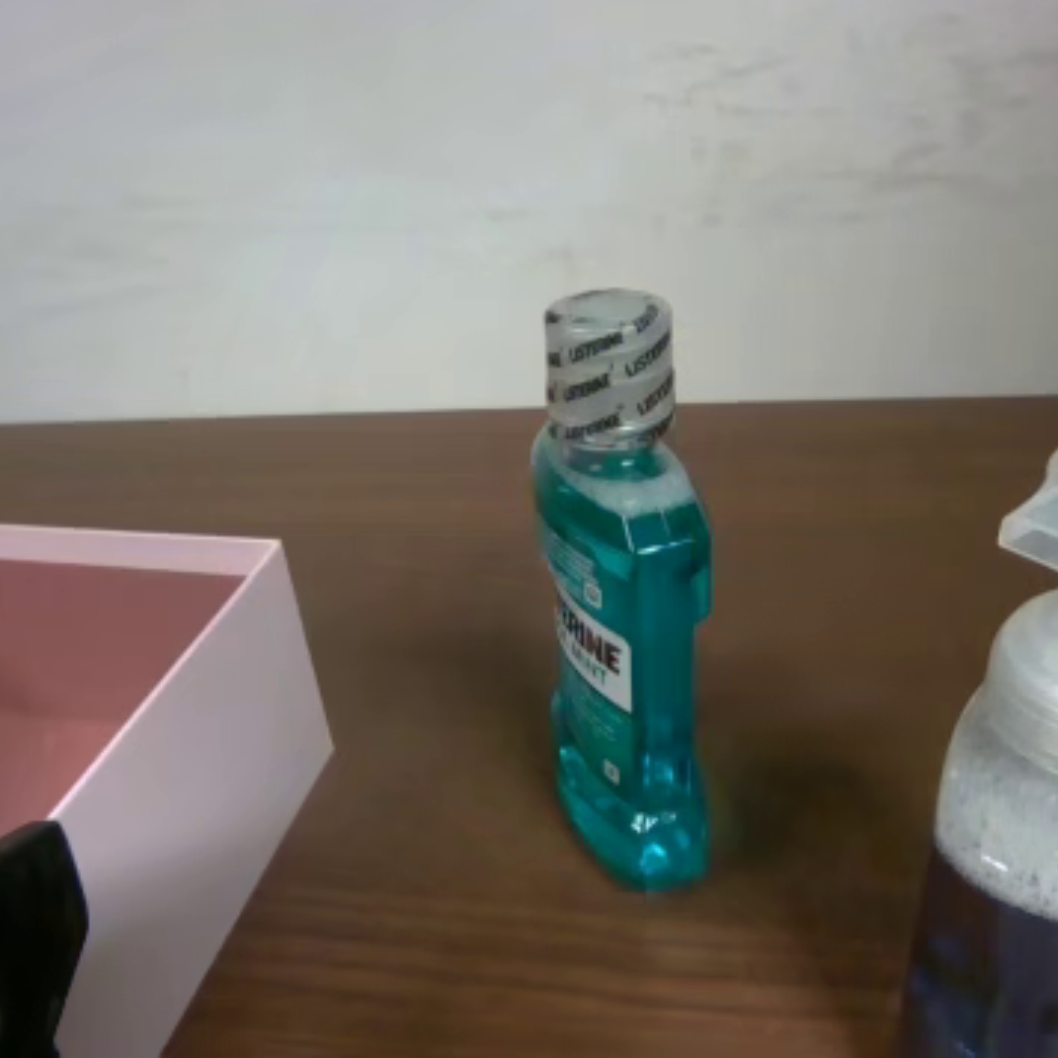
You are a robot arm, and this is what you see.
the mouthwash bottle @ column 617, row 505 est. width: 1.6 in.
